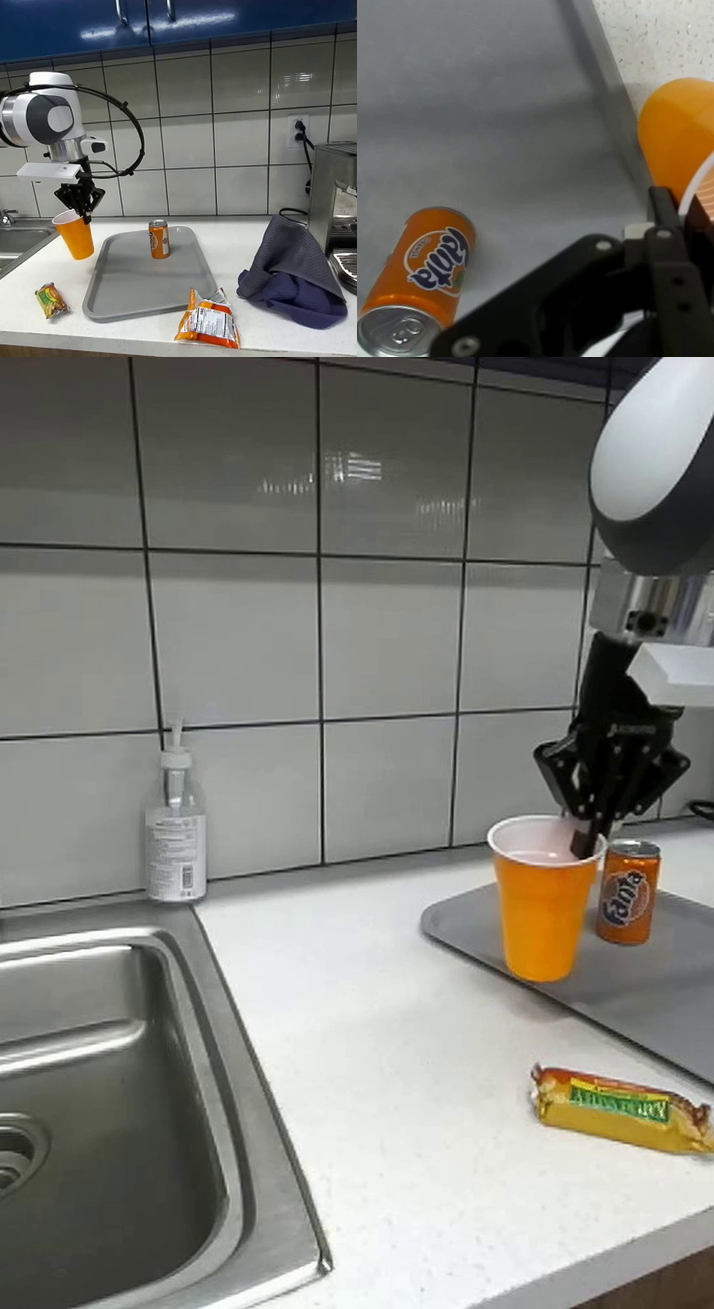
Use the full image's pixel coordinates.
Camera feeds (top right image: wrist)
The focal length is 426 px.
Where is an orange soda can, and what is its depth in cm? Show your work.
Pixel: (417, 282)
Opposite edges: (383, 268), (457, 306)
Size in pixels = √((457 - 383)² + (306 - 268)²) = 83 px
Actual size ≈ 5.5 cm
Depth = focal length × actual size / size in pixels = 426 × 5.5 / 83 = 28.2 cm
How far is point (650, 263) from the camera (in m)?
0.108
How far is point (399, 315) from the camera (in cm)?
25.8
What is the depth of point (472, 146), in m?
0.319
